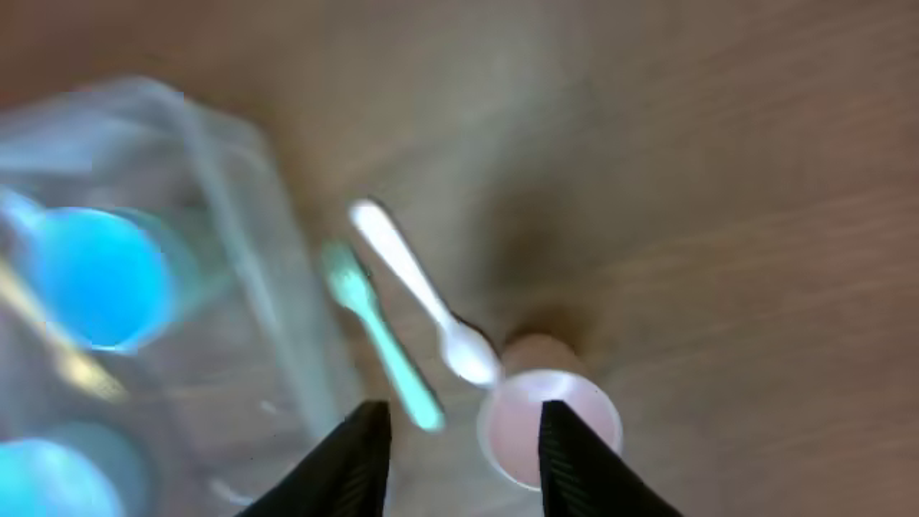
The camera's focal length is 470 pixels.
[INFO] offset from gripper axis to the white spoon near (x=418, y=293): Left: 2.8cm; down: 9.3cm
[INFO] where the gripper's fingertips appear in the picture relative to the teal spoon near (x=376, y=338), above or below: Below
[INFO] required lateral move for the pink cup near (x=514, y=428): Right
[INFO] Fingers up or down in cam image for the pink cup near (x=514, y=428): Down
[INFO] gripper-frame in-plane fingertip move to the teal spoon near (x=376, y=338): Left: 5.9cm; down: 12.6cm
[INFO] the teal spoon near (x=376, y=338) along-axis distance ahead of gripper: 21.6cm
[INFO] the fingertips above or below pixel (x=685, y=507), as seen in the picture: Above
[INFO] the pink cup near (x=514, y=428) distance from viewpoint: 26.8cm
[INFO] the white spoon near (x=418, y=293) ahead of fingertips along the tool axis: 22.4cm
